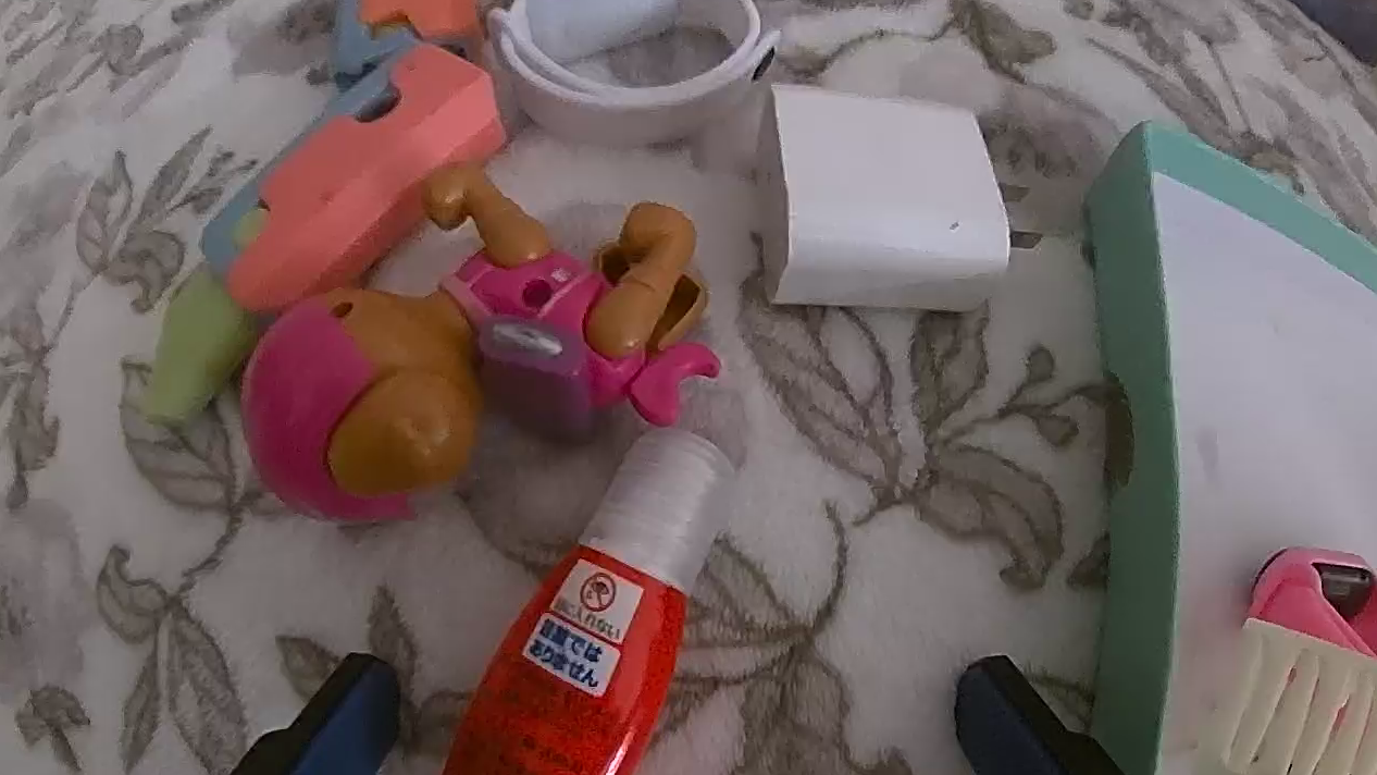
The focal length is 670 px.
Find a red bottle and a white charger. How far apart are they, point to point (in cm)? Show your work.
Red bottle: pixel (551, 736), depth ≈ 8.9 cm
White charger: pixel (884, 206), depth ≈ 10.2 cm
Offset in the image plane ≈ 9.7 cm
Depth offset = 10.2 − 8.9 = 1.3 cm
Distance = √(offset in the image plane² + depth offset²) = √(9.7² + 1.3²) = 9.8 cm
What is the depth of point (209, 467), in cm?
11.8
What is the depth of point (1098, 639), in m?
0.108
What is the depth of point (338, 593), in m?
0.112
